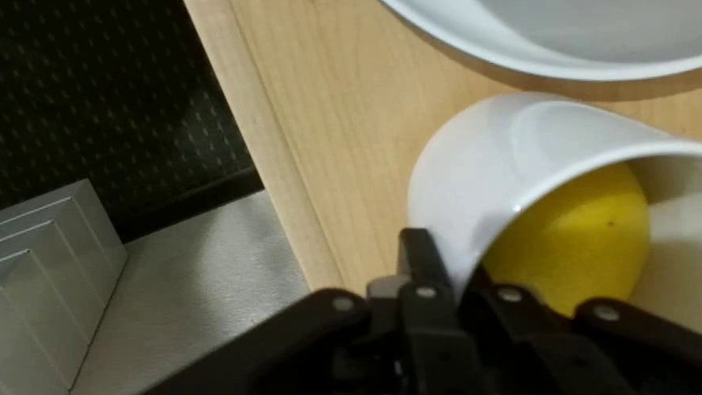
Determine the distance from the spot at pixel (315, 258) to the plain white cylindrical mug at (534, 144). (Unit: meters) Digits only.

0.140

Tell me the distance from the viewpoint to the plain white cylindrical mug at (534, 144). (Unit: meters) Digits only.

0.160

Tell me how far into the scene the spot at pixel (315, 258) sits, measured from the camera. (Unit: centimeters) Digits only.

27.5

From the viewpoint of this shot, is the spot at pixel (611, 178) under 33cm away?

Yes.

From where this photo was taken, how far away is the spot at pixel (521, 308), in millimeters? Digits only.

124

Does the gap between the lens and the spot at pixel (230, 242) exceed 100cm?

No.

